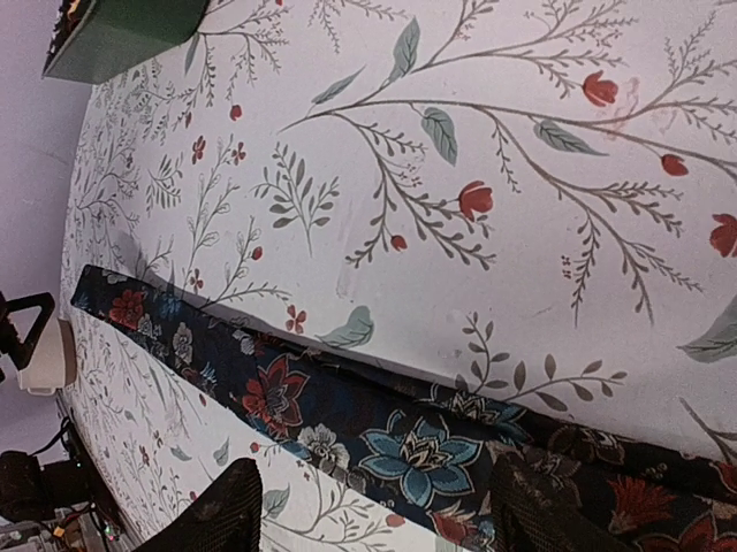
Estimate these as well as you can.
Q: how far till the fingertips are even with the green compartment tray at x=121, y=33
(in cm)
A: 19.7
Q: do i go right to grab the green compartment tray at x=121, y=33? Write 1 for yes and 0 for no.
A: 0
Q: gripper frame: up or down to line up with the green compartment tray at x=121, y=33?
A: up
